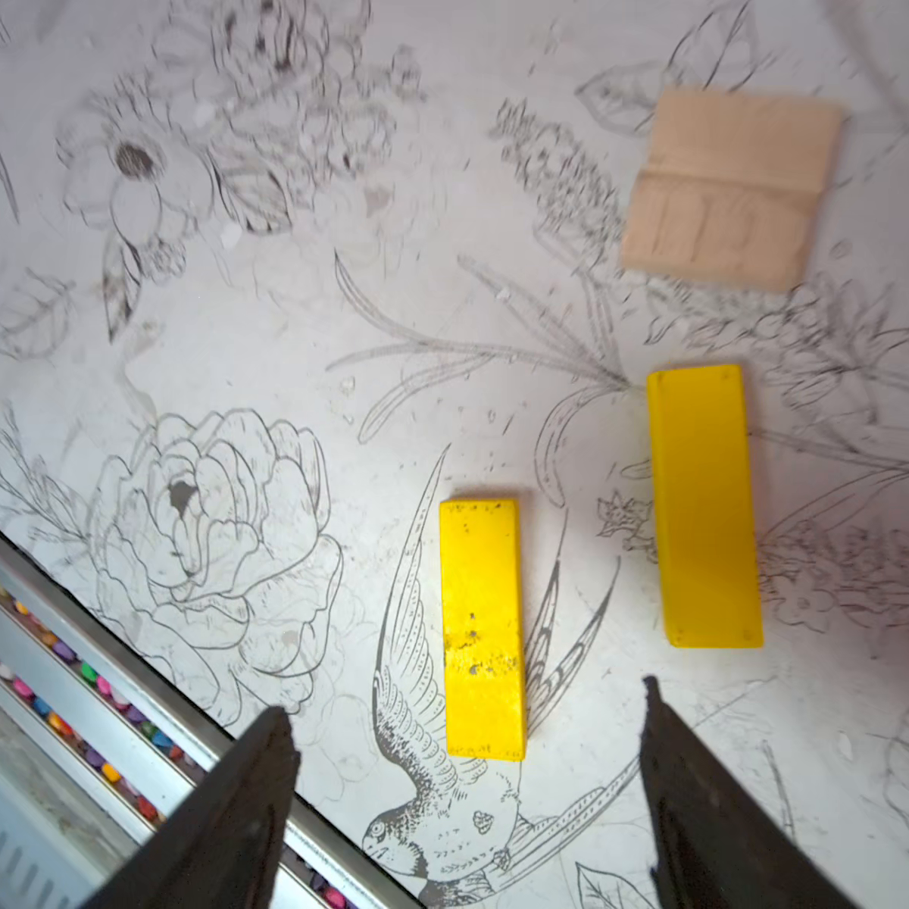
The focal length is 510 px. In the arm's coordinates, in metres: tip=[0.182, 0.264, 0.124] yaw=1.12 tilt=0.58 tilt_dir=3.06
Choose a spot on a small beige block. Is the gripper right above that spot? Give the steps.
Small beige block: pixel (731, 184)
Spot straight below the gripper: (532, 603)
Gap right in the image ≈ 0.072 m
Gap up in the image ≈ 0.141 m
Image right, in the arm's axes = (cos(yaw), sin(yaw)) = (cos(1.12), sin(1.12)) = (0.436, 0.900)
Image up, in the arm's axes = (-sin(yaw), cos(yaw)) = (-0.900, 0.436)
Move = gap right × image right + gap up × image up = 0.072 × (0.436, 0.900) + 0.141 × (-0.900, 0.436) = (-0.096, 0.126) m
Target = tip + move = (0.182, 0.264) + (-0.096, 0.126) = (0.086, 0.390) m
Length of the move = √((-0.096)² + 0.126²) = 0.158 m
Lined up (within 0.02 m)? 0.158 ≥ 0.02, so no
